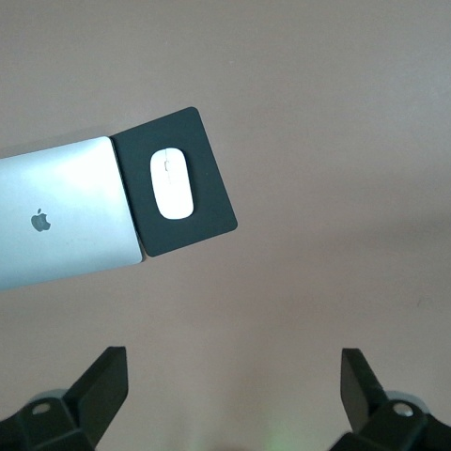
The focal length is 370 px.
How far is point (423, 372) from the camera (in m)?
0.66
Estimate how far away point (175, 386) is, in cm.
66.2
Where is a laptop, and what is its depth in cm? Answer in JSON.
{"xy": [43, 215], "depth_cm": 59.2}
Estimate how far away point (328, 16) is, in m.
0.55
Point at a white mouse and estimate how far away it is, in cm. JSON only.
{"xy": [166, 164], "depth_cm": 56.9}
